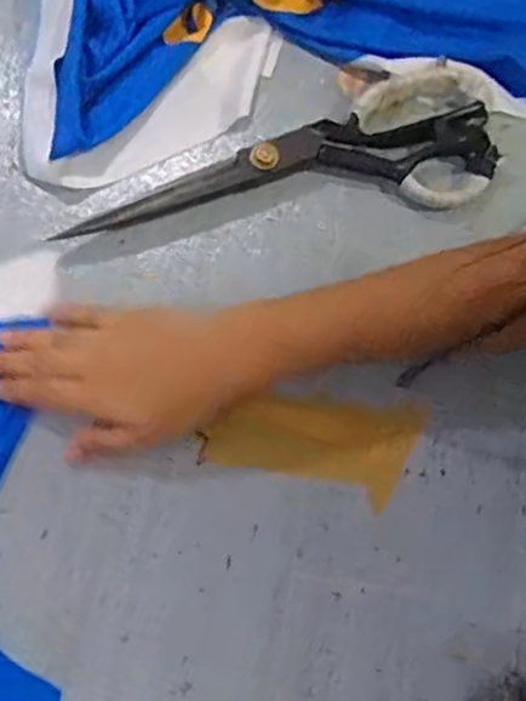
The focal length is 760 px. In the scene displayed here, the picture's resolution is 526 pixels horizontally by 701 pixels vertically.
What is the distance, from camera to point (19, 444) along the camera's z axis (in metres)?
0.458

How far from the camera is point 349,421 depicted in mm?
457

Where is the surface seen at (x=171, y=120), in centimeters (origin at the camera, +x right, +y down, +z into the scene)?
(-6.2, -15.6, 52.0)

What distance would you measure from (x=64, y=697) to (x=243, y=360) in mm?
211

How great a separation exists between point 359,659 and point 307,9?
16.68 inches

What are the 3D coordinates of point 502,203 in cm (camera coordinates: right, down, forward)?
(15.1, -9.3, 48.5)

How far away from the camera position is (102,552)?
44.1 centimetres

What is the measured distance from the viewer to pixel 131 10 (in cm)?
52.6

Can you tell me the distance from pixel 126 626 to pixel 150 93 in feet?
1.128

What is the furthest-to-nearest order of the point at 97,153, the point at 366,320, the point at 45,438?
the point at 97,153
the point at 45,438
the point at 366,320

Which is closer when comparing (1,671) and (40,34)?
(1,671)

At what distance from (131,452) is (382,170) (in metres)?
0.240

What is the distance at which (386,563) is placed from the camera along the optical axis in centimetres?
43.0

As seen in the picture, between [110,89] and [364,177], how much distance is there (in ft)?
0.600

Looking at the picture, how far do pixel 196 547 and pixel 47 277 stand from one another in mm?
197

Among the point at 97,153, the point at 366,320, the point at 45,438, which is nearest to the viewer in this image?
the point at 366,320

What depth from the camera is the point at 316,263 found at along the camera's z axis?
499mm

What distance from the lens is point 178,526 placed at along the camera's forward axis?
44.1 centimetres

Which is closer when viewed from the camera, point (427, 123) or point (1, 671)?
point (1, 671)

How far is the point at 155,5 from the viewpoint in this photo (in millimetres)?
527

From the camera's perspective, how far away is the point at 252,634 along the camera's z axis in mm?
423

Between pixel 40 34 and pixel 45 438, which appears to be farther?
pixel 40 34

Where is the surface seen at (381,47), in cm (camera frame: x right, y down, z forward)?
(8.0, -20.4, 52.0)
